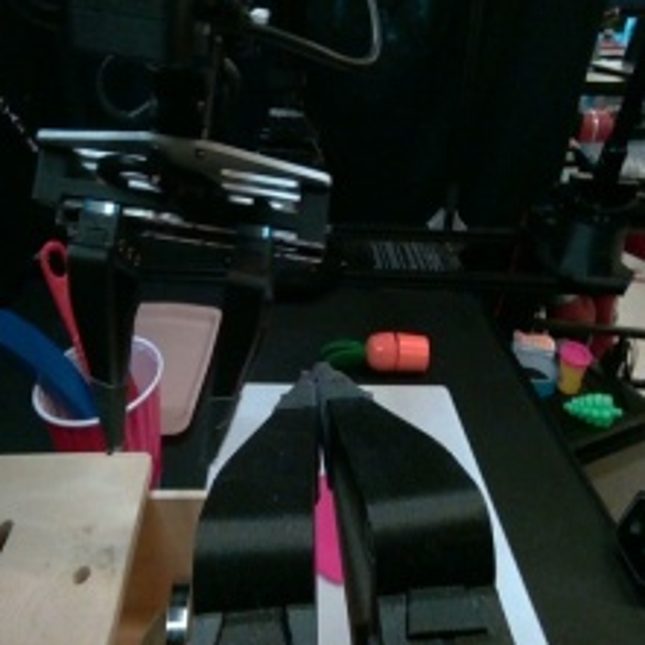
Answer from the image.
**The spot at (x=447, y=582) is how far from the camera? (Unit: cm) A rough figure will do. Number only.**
7

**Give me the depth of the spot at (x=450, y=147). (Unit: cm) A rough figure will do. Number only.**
74

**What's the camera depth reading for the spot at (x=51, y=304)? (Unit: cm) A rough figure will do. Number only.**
58

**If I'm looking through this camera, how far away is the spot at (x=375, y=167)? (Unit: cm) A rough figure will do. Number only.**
76

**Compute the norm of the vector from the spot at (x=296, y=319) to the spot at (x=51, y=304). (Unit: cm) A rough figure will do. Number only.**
32

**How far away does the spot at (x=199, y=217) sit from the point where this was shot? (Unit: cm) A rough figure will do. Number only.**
22

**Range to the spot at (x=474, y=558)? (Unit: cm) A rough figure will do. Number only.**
7

